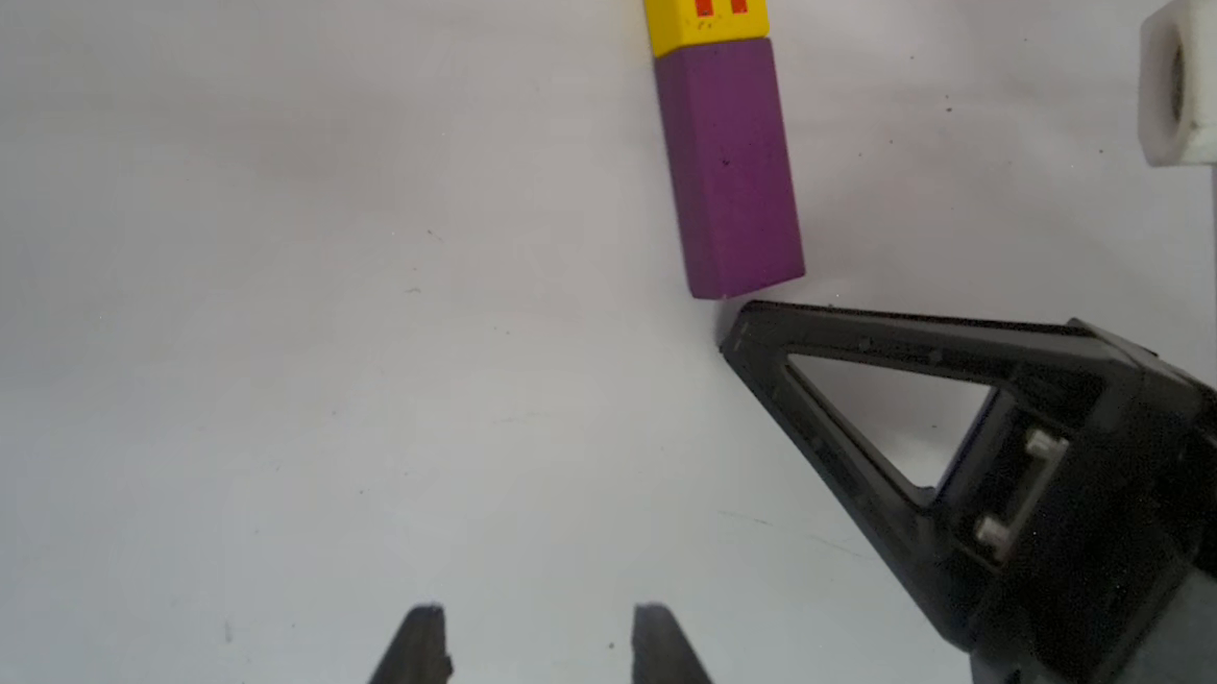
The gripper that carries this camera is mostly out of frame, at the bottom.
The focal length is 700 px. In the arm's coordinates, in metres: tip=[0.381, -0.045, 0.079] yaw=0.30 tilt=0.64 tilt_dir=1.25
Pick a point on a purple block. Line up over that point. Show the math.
Purple block: pixel (730, 162)
Going straight down, the gripper lands at: (421, 505)
Gap right in the image ≈ 0.074 m
Gap up in the image ≈ 0.074 m
Image right, in the arm's axes = (cos(yaw), sin(yaw)) = (cos(0.30), sin(0.30)) = (0.955, 0.296)
Image up, in the arm's axes = (-sin(yaw), cos(yaw)) = (-0.296, 0.955)
Move = gap right · image right + gap up · image up = 0.074 · (0.955, 0.296) + 0.074 · (-0.296, 0.955) = (0.049, 0.093) m
New position = tip + move = (0.381, -0.045) + (0.049, 0.093) = (0.430, 0.048) m
Distance to move = √(0.049² + 0.093²) = 0.105 m
Lined up already (within 0.02 m)? 0.105 ≥ 0.02, so no
